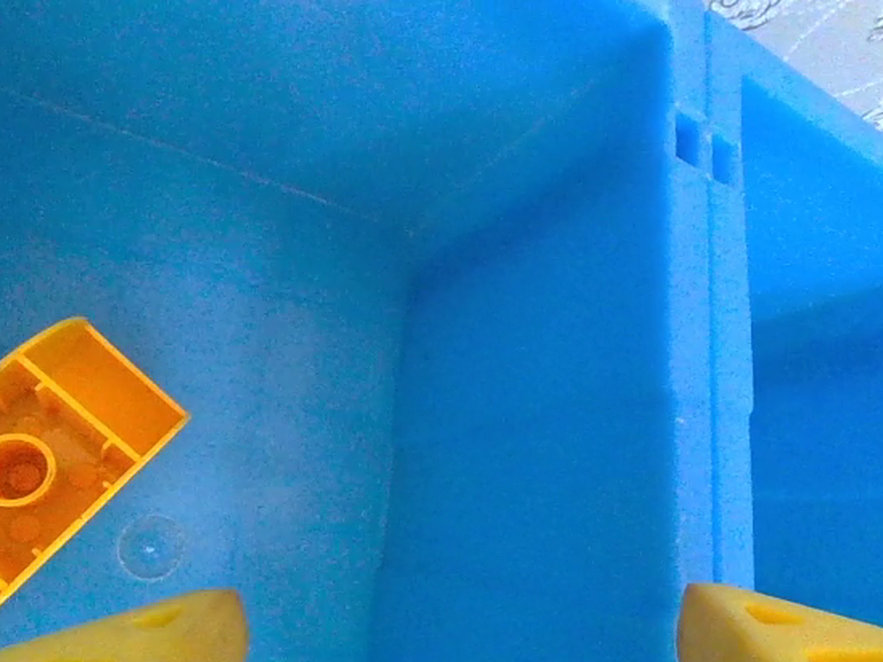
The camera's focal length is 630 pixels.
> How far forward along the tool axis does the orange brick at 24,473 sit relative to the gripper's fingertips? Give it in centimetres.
about 4 cm
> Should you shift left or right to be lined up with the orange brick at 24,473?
left
